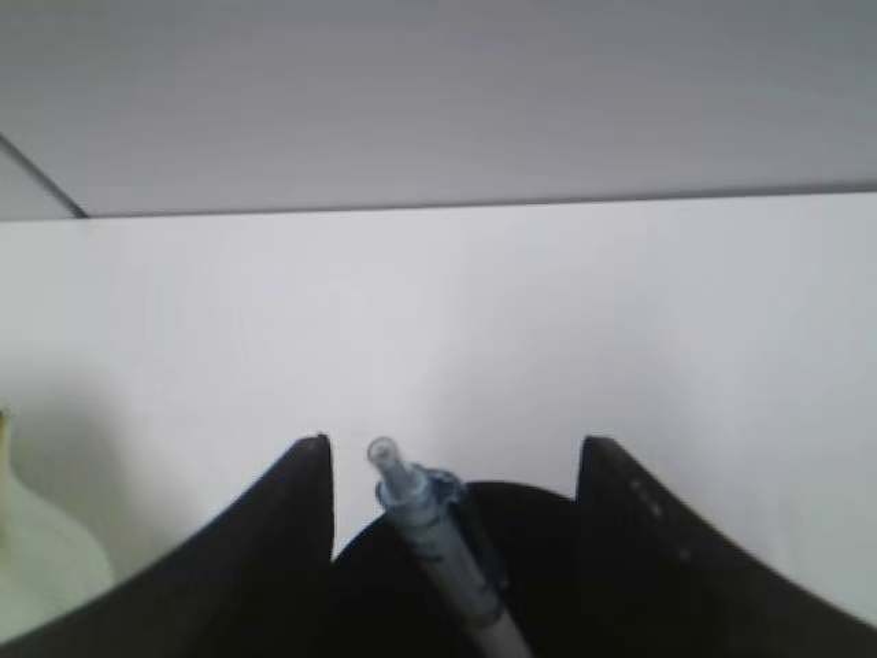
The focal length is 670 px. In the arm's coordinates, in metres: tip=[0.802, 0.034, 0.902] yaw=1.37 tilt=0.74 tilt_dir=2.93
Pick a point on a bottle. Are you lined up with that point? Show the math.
Bottle: at (52, 562)
Going straight down, the gripper lands at: (451, 510)
Error right in the picture ≈ -0.113 m
Error up in the picture ≈ -0.011 m
Picture right, in the arm's axes = (cos(yaw), sin(yaw)) = (cos(1.37), sin(1.37)) = (0.199, 0.980)
Picture up, in the arm's axes = (-sin(yaw), cos(yaw)) = (-0.980, 0.199)
Move = error right × picture right + error up × picture up = -0.113 × (0.199, 0.980) + (-0.011) × (-0.980, 0.199) = (-0.012, -0.113) m
Goal = tip + move = (0.802, 0.034) + (-0.012, -0.113) = (0.790, -0.079) m
Length of the move = √((-0.012)² + (-0.113)²) = 0.114 m
Lined up (within 0.02 m)? 0.114 ≥ 0.02, so no
